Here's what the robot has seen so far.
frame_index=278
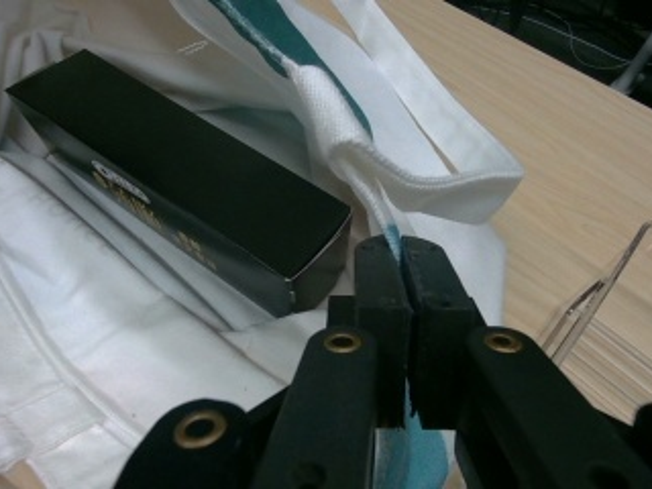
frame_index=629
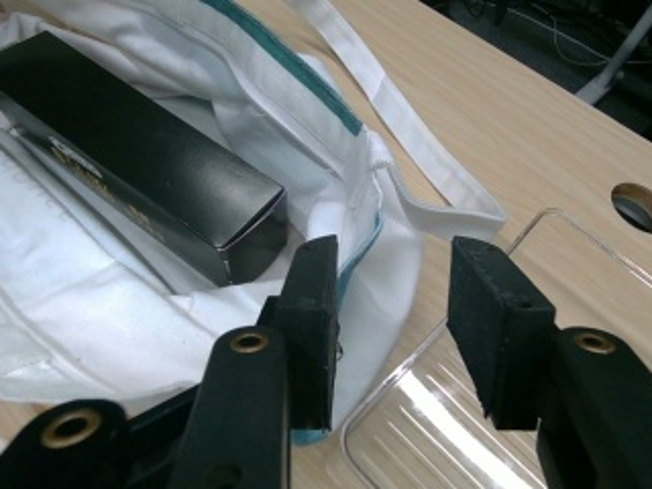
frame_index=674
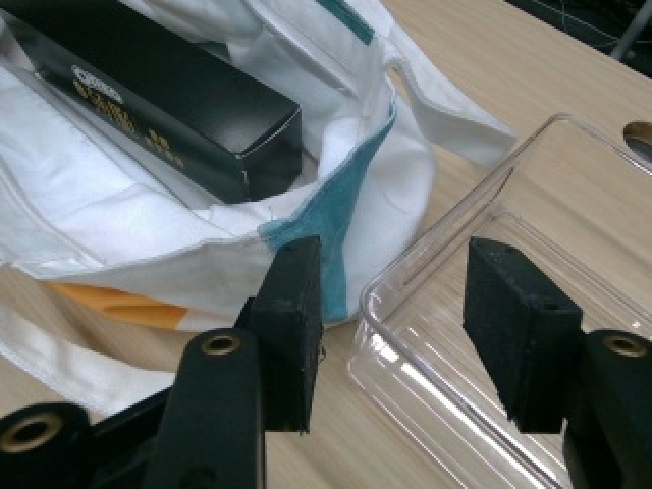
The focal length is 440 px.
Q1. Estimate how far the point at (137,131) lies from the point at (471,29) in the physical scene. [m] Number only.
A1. 0.299

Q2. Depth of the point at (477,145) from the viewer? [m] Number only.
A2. 0.232

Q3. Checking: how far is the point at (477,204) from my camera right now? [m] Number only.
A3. 0.201

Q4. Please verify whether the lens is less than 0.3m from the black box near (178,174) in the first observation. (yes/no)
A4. Yes

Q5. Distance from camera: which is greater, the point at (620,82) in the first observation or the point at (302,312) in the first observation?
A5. point at (620,82) in the first observation

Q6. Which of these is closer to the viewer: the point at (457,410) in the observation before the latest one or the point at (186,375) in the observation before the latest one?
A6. point at (186,375) in the observation before the latest one

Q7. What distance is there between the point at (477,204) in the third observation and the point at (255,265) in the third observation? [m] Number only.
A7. 0.111

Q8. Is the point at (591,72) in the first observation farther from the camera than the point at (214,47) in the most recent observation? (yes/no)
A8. Yes

